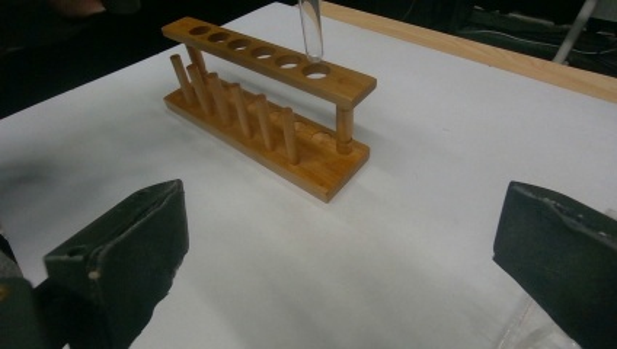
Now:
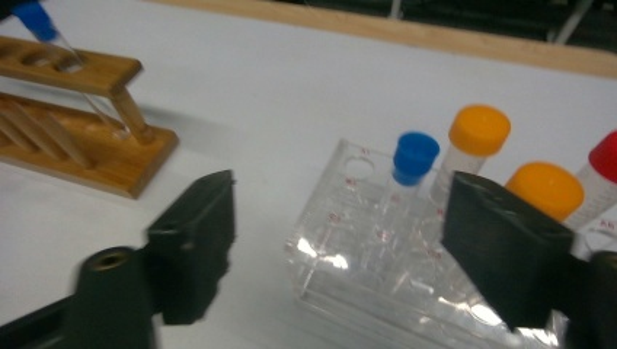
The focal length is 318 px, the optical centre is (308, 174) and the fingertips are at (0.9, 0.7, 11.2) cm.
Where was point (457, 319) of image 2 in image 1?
out of view
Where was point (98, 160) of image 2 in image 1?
[301, 158]
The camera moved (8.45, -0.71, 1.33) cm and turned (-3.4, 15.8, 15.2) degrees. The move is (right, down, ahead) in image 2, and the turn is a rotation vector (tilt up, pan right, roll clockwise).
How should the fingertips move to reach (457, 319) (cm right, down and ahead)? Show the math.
Same point in image 1: out of view, so can't triangulate
Estimated depth ≈ 12.9 cm
Right of the camera = (x − centre x) × depth / focal length = (457 − 308) × 12.9 / 318 = 6.0 cm
Down from the camera = (y − centre y) × depth / focal length = (319 − 174) × 12.9 / 318 = 5.9 cm
Offset = (right, down, depth) − fingertips = (6.0, 5.9, 12.9) − (0.9, 0.7, 11.2) = (5.1, 5.2, 1.7) cm
Would the fingertips close on that exact spot? no
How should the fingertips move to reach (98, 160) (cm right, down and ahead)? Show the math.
Same point in image 1: (301, 158)
Lens distortion: small
With the camera's turn undone = (301, 158) rotated by (3.4, -15.8, -15.2) degrees = (204, 152)
Shift in x = 204 − 98 = 106 px
Pixels from centre = 204 − 308 = -104 px
Depth = (focal length × move right − pixels from centre × move ahead) / shift = (318 × 8.45 − (-104) × 1.33) / 106 = (2687.1 − (-138.32)) / 106 = 2825.42 / 106 = 26.7 cm
Right of the camera ≈ -17.8 cm
Down from the camera ≈ -1.1 cm
Offset = (right, down, depth) − fingertips = (-17.8, -1.1, 26.7) − (0.9, 0.7, 11.2) = (-18.7, -1.8, 15.5) cm
Would the fingertips close on that exact spot? no
